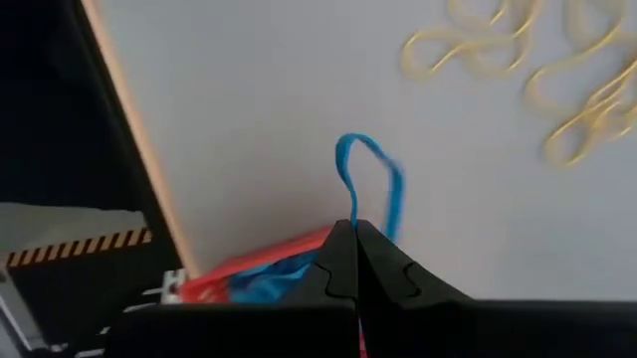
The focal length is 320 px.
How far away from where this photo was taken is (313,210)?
10.74 inches

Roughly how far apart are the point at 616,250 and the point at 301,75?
284 mm

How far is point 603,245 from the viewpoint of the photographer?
0.256 metres

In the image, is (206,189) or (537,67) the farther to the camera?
(206,189)

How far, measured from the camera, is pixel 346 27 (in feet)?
0.762

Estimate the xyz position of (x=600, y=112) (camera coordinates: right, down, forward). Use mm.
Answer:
(198, -49, 230)

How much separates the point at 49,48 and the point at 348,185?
0.873 feet

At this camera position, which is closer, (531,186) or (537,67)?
(537,67)

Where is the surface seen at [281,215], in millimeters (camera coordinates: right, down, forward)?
(-36, 29, 277)

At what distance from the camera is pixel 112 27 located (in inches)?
9.79

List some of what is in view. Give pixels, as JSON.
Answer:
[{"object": "blue rubber band", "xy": [370, 184]}, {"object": "red basket", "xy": [249, 275]}]

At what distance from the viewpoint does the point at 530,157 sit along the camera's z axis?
24.4 centimetres

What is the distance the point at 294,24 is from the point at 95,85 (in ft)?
0.561

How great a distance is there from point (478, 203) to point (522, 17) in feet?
0.444

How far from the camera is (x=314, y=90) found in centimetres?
24.7

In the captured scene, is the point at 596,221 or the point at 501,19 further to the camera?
the point at 596,221

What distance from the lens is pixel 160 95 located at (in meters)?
0.260

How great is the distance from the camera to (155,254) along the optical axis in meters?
0.305
